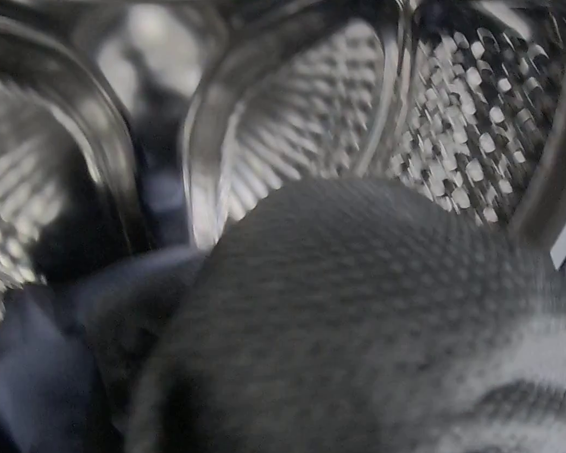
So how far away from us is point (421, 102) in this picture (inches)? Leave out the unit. 10.8
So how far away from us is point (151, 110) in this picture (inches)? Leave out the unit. 7.5
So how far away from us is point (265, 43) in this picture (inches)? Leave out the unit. 8.0
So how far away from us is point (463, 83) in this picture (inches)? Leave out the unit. 9.2
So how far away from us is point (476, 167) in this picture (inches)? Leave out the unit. 9.0
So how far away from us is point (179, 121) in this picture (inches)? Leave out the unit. 7.8
